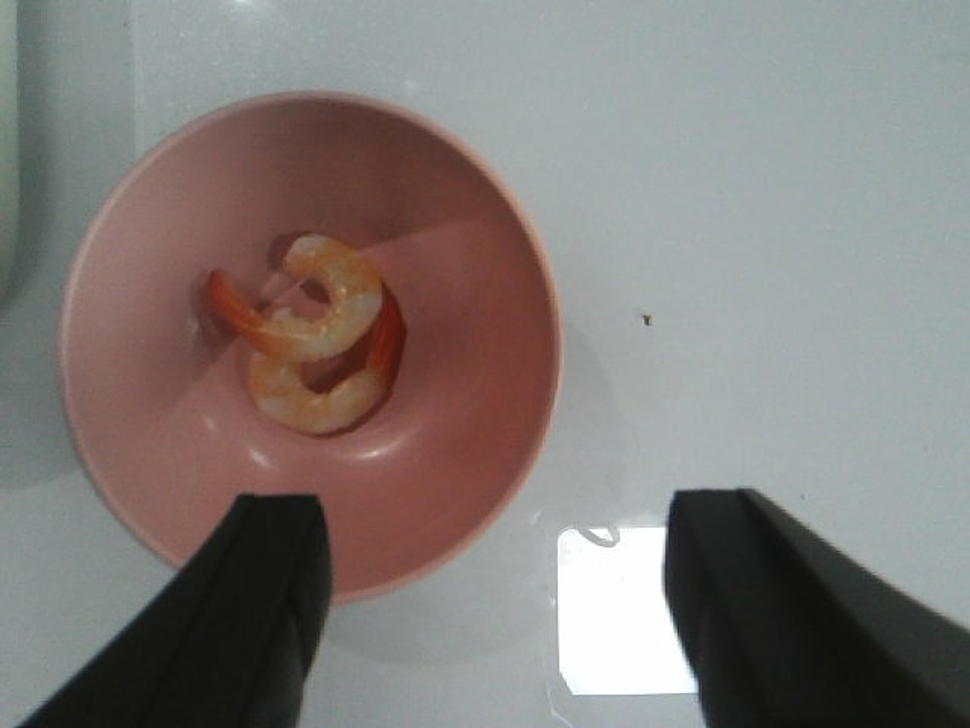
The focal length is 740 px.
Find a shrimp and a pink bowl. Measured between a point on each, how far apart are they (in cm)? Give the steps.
Shrimp: pixel (288, 337), depth: about 23.9 cm
Pink bowl: pixel (173, 439), depth: about 22.5 cm
Offset in the image plane: about 4.3 cm
Depth offset = 23.9 - 22.5 = 1.4 cm
Distance = sqrt(offset in the image plane^2 + depth offset^2) = sqrt(4.3^2 + 1.4^2) = 4.5 cm
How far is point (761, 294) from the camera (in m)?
0.262
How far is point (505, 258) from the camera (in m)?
0.222
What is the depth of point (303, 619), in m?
0.096
